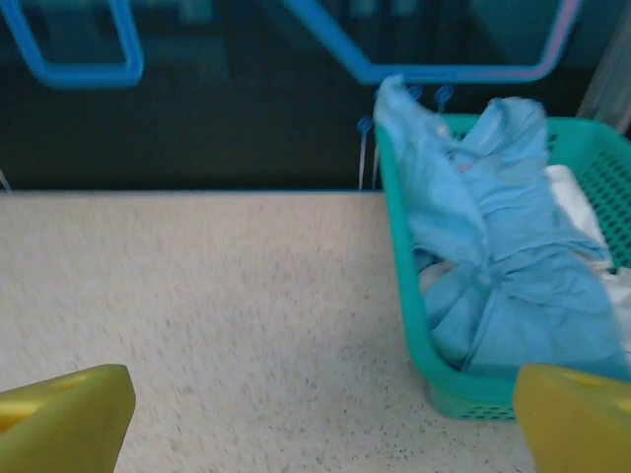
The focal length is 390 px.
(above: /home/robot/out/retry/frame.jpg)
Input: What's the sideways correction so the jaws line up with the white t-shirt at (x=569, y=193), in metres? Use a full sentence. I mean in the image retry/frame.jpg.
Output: Seen from the wrist camera, the white t-shirt at (x=569, y=193) is offset from the fingertips by 0.275 m right.
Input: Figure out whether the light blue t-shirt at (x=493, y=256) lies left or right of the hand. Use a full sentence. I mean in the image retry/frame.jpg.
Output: For alignment with the light blue t-shirt at (x=493, y=256), the direction of travel is right.
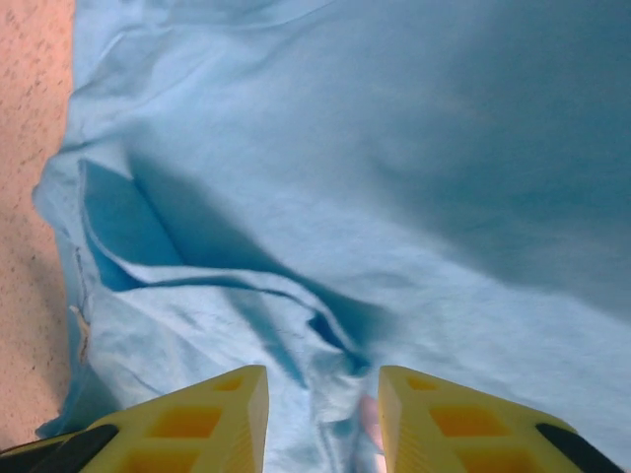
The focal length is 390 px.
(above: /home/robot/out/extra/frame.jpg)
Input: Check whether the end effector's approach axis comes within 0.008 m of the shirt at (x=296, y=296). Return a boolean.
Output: False
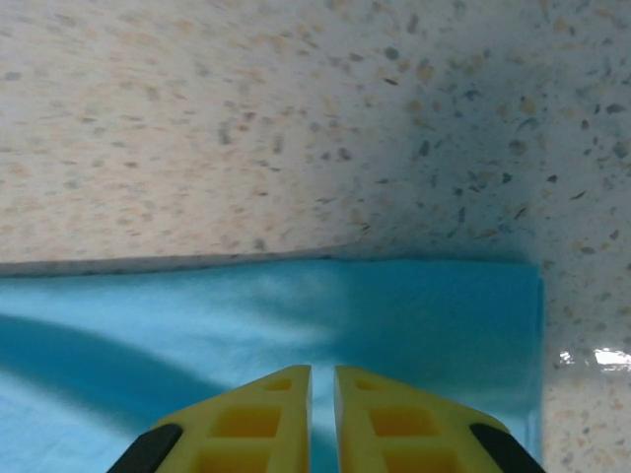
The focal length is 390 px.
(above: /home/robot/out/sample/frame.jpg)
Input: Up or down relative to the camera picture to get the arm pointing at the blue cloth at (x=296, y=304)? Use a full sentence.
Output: Going by the hand-eye camera, the hand must shift toward the blue cloth at (x=296, y=304) up.
